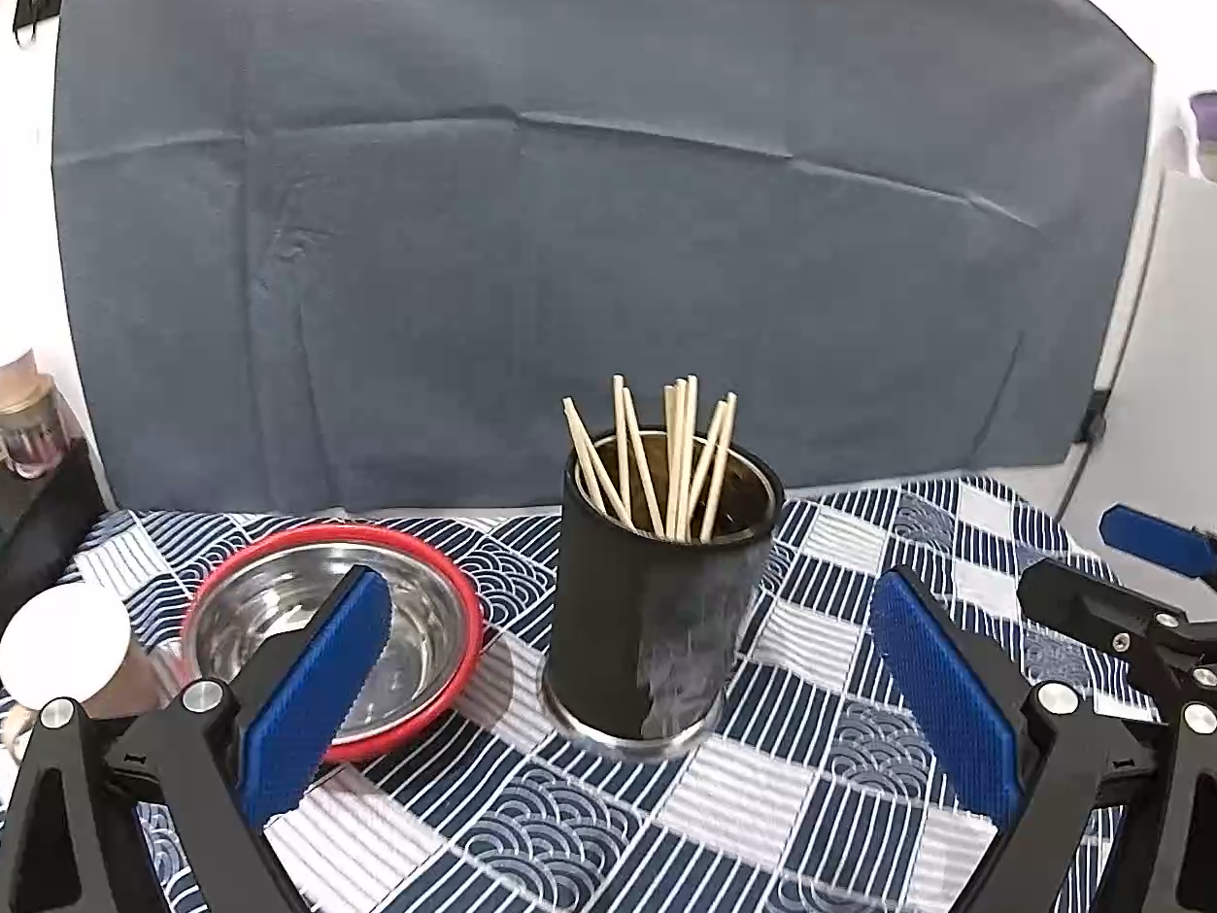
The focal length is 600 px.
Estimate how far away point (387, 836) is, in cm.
22.7
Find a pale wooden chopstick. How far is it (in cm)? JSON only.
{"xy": [724, 443], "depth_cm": 31.8}
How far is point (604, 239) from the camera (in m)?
0.416
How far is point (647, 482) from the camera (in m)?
0.311
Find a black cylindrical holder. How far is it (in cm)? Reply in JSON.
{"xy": [648, 614], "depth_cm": 25.1}
